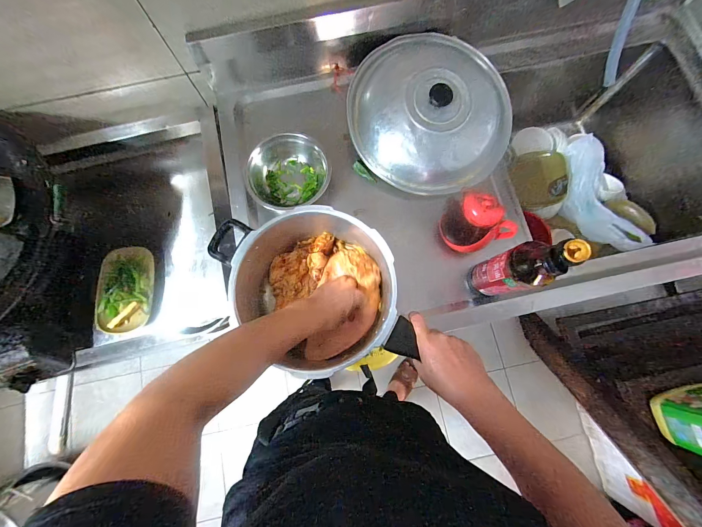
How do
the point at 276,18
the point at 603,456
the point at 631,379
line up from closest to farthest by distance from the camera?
the point at 276,18 → the point at 631,379 → the point at 603,456

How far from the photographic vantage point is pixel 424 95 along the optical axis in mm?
573

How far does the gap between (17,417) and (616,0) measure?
2505 mm

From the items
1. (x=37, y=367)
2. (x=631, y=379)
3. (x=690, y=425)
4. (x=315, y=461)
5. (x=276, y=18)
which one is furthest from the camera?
(x=631, y=379)

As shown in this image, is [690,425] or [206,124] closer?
[206,124]

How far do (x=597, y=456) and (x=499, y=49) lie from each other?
1.503 meters

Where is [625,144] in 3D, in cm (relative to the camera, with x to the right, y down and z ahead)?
(83.7, -36.3, 90.4)

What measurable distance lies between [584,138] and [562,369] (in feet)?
2.766

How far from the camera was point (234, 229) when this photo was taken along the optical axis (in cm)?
44.6

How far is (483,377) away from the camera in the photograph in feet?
1.195

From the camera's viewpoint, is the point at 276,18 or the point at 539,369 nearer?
the point at 276,18

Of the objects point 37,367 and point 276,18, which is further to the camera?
point 37,367

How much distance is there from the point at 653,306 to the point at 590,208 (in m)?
0.737

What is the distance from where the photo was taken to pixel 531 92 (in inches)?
30.79

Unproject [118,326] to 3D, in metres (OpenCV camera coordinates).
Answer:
(-0.534, 0.145, 0.679)

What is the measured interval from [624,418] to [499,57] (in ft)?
3.590

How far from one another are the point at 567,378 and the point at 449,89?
45.00 inches

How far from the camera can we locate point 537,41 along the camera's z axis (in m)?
0.698

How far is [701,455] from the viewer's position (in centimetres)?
77.5

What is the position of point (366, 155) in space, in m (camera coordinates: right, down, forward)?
(0.031, -0.219, 0.601)

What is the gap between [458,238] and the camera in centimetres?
54.5

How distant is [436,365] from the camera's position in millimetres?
378

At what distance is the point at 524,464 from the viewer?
0.316 meters
